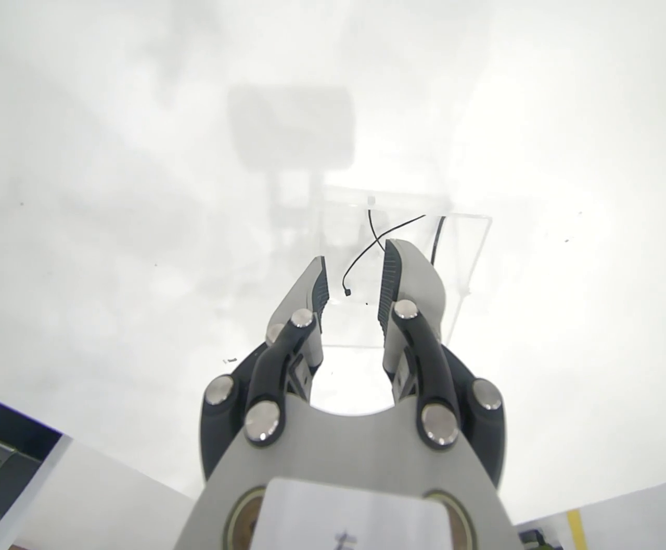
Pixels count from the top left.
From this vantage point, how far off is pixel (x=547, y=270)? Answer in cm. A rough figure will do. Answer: About 18 cm.
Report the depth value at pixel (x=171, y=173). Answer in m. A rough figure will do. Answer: About 0.14 m.
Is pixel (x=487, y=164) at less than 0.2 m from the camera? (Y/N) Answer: Y.
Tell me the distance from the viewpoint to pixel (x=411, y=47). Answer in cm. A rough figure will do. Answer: About 12 cm.
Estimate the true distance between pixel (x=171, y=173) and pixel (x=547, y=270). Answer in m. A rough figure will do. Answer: About 0.27 m.
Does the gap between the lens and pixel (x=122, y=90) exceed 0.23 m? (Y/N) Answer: N.
